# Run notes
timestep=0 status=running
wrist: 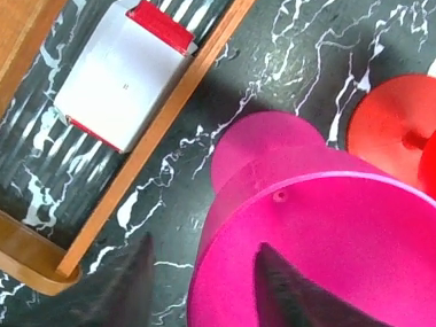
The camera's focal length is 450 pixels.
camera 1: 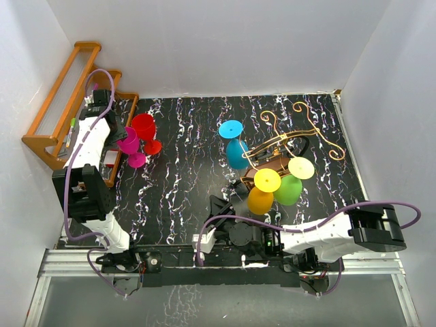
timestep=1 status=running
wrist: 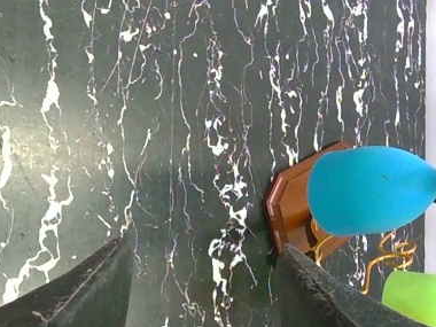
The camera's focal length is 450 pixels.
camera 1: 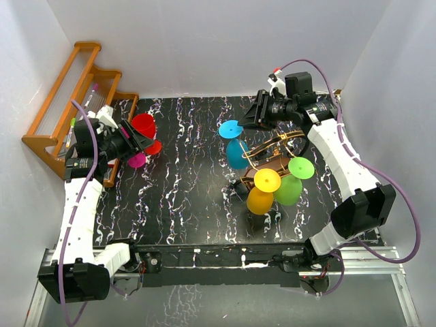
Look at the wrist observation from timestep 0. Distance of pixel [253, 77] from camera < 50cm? yes
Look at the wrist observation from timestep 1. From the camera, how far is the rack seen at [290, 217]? I'd estimate 55.2cm.
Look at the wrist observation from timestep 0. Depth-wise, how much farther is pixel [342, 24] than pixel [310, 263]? Pixel [342, 24] is farther by 6.5cm.
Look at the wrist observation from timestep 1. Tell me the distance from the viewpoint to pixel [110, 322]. About 11.5cm.
